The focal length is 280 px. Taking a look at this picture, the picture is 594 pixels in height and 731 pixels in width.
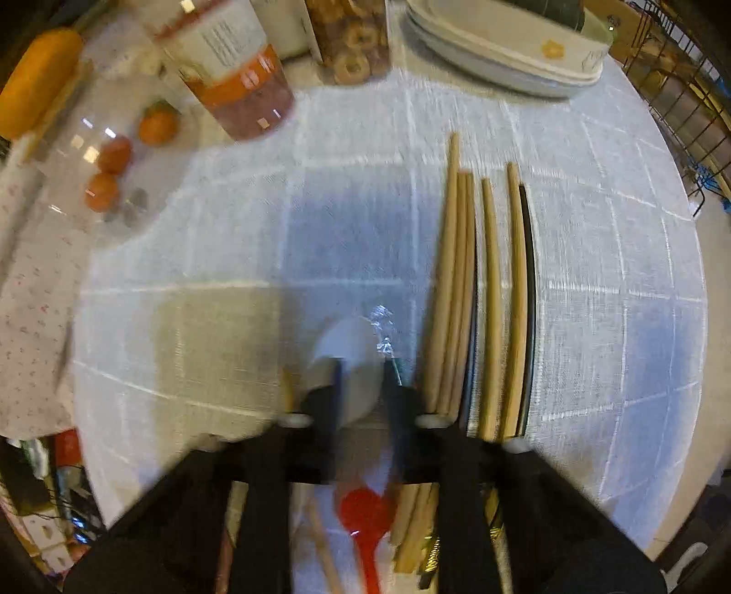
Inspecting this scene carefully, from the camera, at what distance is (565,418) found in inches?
4.46

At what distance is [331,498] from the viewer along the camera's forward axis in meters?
0.122

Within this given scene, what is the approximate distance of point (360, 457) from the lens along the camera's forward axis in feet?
0.406

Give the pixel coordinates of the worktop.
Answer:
(617, 283)

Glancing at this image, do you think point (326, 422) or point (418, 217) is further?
point (418, 217)

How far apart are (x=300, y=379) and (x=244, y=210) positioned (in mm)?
100

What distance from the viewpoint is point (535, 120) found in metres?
0.136

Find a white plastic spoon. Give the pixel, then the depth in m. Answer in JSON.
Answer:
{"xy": [350, 361], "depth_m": 0.129}

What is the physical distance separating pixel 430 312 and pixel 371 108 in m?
0.132

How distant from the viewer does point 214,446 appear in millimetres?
69

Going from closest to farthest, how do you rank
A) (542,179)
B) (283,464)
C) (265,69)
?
(283,464), (265,69), (542,179)

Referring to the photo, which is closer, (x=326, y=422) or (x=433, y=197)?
(x=326, y=422)

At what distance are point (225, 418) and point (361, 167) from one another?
15.9 centimetres

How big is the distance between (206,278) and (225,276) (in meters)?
0.014

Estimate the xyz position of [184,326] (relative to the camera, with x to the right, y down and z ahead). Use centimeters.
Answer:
(-10.9, 1.6, 14.3)

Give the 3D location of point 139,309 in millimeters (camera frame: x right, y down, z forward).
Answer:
(-159, 7, 150)

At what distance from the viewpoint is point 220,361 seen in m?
0.138

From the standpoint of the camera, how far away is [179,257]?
0.494 ft

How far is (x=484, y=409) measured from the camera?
4.72 inches

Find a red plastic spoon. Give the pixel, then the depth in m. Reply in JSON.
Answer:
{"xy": [366, 526], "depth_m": 0.114}
